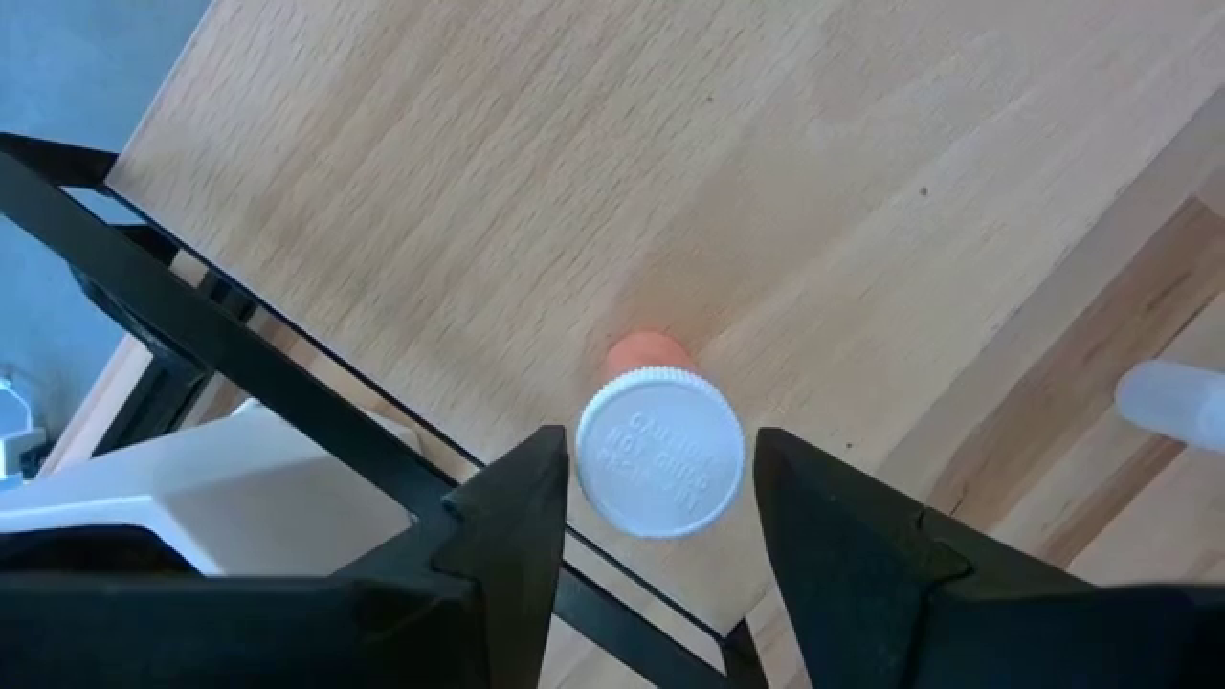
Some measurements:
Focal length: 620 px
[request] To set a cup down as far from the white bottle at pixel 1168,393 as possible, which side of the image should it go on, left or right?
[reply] left
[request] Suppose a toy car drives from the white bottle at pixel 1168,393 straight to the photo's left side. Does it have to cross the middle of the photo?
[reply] yes
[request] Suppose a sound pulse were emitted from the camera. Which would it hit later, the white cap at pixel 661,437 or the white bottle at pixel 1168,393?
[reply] the white bottle
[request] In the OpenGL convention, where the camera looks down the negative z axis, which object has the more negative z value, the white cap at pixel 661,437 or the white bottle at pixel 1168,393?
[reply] the white bottle
